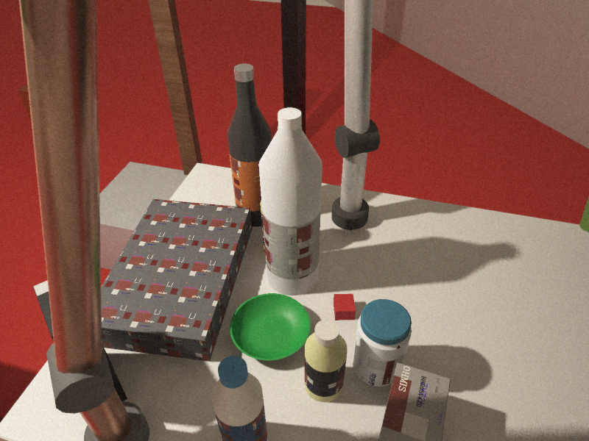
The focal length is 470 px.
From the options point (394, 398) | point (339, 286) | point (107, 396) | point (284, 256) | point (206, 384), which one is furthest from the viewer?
point (339, 286)

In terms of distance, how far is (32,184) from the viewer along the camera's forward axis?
2.55 metres

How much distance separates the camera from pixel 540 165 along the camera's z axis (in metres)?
2.63

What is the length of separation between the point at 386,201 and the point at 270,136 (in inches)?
11.57

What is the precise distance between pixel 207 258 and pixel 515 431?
50.1 centimetres

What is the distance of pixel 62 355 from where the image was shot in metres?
0.44

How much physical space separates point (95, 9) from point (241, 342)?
1.666 feet

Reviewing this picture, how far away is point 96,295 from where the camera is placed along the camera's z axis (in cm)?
42.0

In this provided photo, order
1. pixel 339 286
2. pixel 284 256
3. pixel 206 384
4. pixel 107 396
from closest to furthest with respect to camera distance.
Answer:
pixel 107 396
pixel 206 384
pixel 284 256
pixel 339 286

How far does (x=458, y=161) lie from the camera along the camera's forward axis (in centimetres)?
266.6

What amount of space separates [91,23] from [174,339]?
467 mm

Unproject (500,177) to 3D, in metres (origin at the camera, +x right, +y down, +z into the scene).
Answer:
(1.121, -0.235, 2.549)

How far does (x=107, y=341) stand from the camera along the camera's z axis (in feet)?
2.25

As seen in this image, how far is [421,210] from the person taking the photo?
36.53 inches

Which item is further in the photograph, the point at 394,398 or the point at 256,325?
the point at 256,325

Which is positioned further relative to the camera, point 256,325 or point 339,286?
point 339,286

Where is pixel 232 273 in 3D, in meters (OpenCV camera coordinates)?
(-0.102, 0.086, 0.767)

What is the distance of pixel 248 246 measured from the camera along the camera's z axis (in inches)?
33.76

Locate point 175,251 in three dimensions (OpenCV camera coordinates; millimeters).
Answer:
(-197, 51, 775)

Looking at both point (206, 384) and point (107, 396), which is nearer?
point (107, 396)

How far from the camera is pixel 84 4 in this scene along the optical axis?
27.9cm

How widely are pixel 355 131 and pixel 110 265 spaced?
5.283 ft

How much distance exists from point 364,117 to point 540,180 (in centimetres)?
215.2
